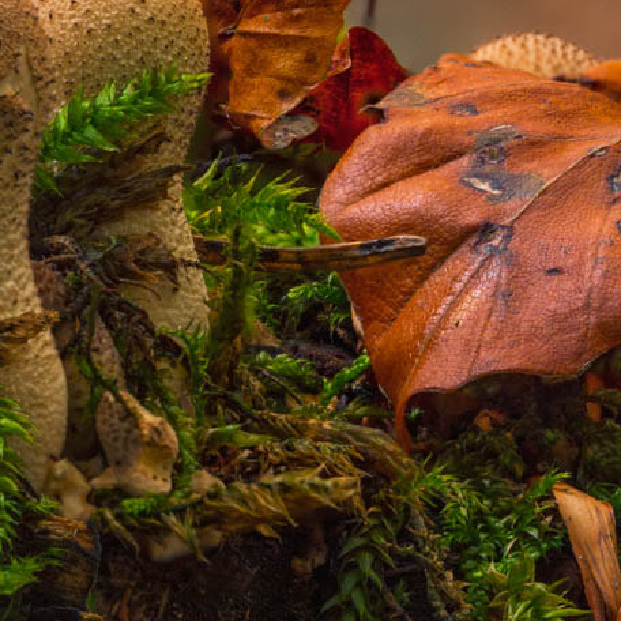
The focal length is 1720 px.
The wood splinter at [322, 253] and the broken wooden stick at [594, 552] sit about 38 mm from each other.
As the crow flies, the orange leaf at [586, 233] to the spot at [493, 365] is 19 mm.
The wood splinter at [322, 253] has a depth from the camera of 165 mm.
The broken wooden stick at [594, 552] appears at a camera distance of 161 mm.
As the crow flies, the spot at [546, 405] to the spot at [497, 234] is 18 mm.
